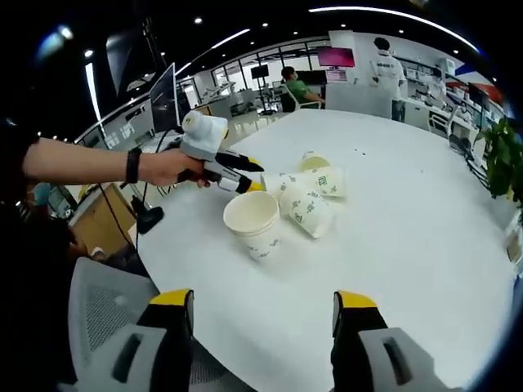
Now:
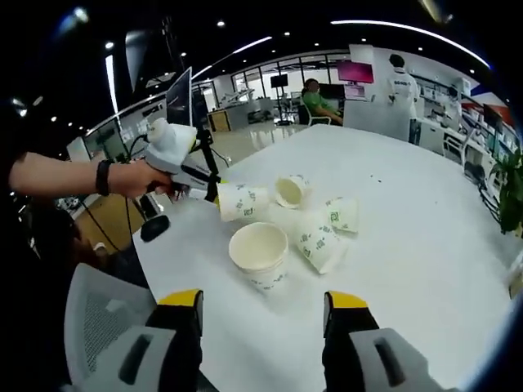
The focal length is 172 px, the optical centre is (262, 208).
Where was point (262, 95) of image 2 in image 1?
[244, 87]
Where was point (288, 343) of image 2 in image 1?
[291, 309]
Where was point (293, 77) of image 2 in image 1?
[274, 67]
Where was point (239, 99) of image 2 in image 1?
[221, 93]
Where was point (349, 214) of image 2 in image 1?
[336, 179]
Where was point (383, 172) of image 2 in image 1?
[367, 146]
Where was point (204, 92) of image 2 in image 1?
[185, 90]
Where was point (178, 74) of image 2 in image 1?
[159, 73]
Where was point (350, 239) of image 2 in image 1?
[339, 204]
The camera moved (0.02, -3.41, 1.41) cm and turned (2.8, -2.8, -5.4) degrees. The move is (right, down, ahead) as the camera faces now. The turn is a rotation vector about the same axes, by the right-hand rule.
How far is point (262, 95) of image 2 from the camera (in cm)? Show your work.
In image 1: (244, 87)
Lens distortion: too large to triangulate
Estimated depth ≈ 458.6 cm
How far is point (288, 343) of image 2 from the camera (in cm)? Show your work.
In image 1: (291, 309)
Lens distortion: too large to triangulate
Estimated depth ≈ 17.9 cm
